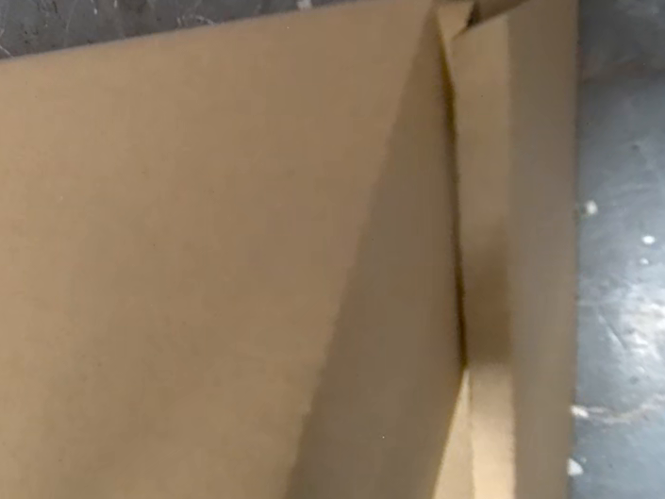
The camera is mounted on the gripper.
Prompt: How far from the camera would you say the surface at column 134, row 390 is? Tell me briefly.
Response: Estimated at 101 mm.

Prompt: Quick one: how much further out is the surface at column 466, row 353 than the surface at column 259, row 318? Tell me briefly.
Response: Roughly 32 mm farther from the camera.

Prompt: Tell me how far into the scene the surface at column 597, row 240 sits, measured from the camera. Tell me briefly.
Response: Somewhere near 159 mm.

